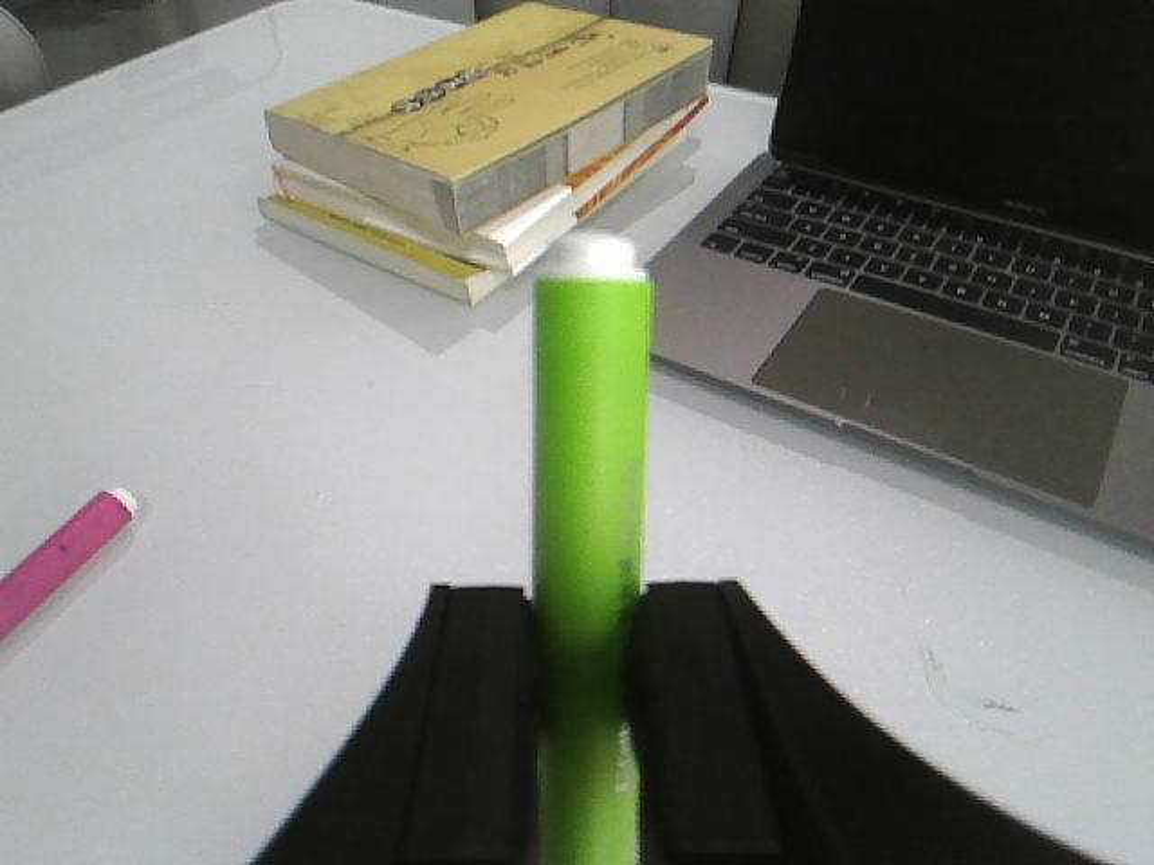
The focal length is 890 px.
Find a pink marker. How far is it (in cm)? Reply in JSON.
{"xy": [110, 512], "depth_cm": 33.0}
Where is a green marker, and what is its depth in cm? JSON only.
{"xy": [595, 296], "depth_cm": 9.9}
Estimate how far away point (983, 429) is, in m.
0.36
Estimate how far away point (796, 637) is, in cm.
30.3
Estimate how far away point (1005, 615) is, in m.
0.31
